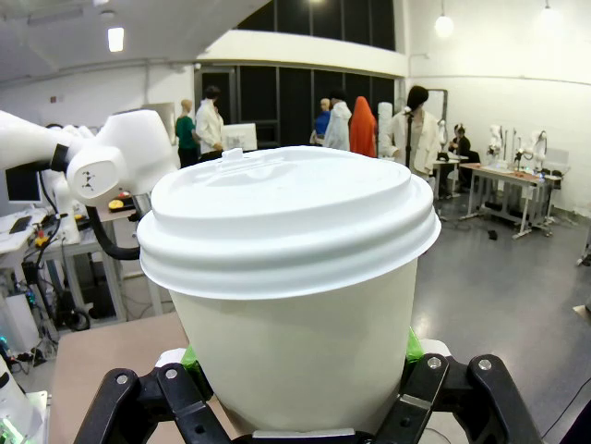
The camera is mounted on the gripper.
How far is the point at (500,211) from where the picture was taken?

443.0 cm

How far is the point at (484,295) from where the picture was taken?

251.7 cm

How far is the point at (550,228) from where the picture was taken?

407.5 cm

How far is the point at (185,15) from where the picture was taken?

309.9 cm

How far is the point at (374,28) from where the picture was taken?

687.5 cm

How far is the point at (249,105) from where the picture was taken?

652.4 cm

